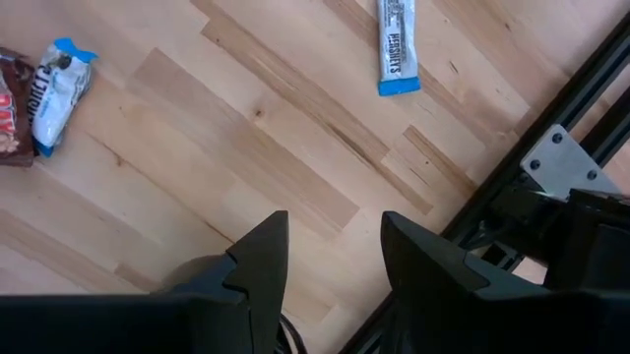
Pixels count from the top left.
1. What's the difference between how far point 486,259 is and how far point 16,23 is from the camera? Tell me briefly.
Looks like 81 millimeters.
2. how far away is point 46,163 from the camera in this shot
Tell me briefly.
Maybe 252 millimeters.
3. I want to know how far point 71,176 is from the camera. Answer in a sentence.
Point 71,176 sits about 256 millimeters away.
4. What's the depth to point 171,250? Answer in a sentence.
That's 279 millimeters.
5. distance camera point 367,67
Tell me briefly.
273 millimeters from the camera.
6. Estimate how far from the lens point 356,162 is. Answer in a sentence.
The camera is 287 millimeters from point 356,162.
